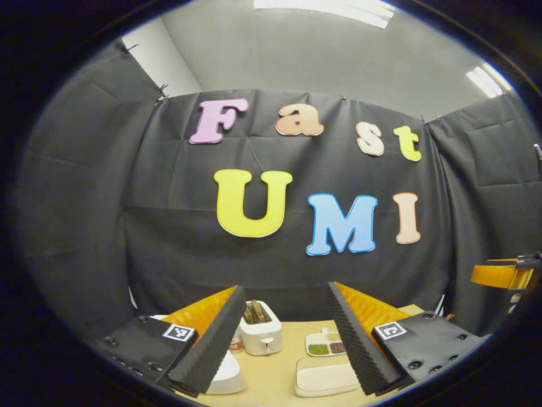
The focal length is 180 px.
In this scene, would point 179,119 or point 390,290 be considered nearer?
point 390,290

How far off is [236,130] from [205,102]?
33.2 cm

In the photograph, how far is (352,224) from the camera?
28.77 inches

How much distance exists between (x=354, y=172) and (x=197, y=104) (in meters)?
0.963

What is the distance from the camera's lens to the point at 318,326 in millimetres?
644

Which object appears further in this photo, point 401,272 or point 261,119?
point 261,119

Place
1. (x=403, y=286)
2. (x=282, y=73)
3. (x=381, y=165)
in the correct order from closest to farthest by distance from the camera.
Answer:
1. (x=403, y=286)
2. (x=381, y=165)
3. (x=282, y=73)

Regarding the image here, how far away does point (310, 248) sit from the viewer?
728 mm

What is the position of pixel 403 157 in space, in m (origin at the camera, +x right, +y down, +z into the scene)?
(0.737, -0.301, 0.785)

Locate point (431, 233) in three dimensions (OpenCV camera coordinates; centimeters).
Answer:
(82.6, 17.4, 64.6)

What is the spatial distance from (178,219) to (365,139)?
3.407 feet

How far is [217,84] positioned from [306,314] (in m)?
2.934

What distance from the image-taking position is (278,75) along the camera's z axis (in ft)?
5.572

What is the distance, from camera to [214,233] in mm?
746

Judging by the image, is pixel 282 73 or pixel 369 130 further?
pixel 282 73

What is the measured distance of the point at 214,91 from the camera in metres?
0.860

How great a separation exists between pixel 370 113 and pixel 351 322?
1171 millimetres

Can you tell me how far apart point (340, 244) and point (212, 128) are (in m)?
0.896

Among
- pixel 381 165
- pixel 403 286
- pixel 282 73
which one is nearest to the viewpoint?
pixel 403 286

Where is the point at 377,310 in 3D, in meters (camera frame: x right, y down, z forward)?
(0.068, 0.079, 0.083)

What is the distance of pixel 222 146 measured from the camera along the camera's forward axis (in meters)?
0.809

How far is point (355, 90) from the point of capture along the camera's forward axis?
164.5 centimetres

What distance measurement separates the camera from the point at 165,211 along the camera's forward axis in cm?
74.8
